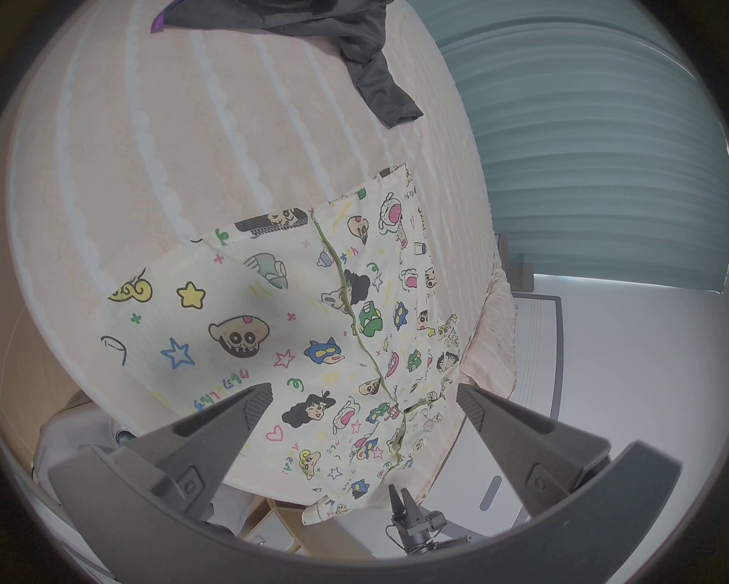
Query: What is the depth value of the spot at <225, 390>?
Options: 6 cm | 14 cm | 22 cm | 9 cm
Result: 14 cm
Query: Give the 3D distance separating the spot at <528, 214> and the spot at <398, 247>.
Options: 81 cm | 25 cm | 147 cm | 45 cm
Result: 147 cm
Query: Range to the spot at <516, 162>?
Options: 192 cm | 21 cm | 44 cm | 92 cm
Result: 92 cm
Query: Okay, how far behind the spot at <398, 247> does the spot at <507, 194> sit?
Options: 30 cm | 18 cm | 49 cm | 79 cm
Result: 79 cm
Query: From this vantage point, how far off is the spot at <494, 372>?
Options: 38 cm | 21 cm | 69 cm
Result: 69 cm
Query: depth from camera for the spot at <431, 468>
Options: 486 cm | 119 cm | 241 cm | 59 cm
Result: 59 cm
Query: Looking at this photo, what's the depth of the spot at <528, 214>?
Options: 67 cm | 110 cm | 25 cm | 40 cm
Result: 110 cm
